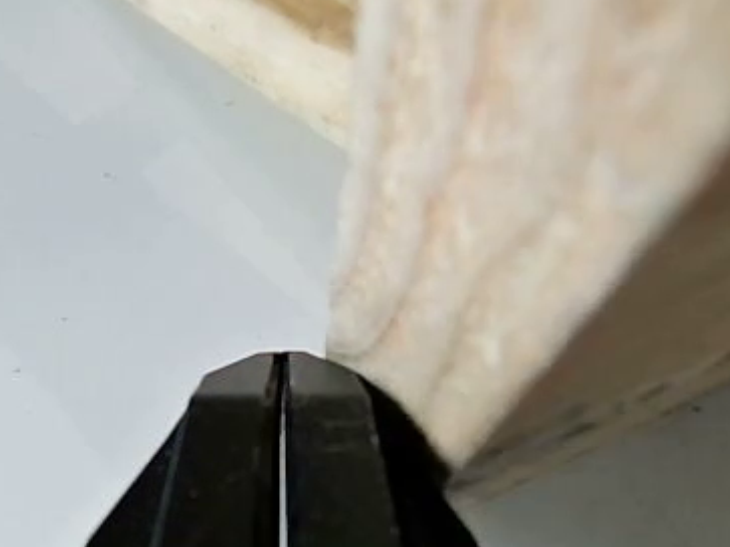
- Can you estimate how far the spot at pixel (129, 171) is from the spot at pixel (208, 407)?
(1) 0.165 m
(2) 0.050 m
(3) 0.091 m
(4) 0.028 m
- (3) 0.091 m
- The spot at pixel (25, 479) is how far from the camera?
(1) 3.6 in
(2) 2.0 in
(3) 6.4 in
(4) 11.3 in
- (1) 3.6 in
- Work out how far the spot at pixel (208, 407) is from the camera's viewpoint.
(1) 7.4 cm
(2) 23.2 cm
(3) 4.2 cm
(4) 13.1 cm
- (1) 7.4 cm
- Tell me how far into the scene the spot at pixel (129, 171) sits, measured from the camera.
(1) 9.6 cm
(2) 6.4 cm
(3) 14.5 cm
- (3) 14.5 cm
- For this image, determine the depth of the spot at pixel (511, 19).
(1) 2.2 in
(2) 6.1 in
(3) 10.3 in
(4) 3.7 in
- (1) 2.2 in
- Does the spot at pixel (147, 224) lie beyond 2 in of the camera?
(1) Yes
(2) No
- (1) Yes
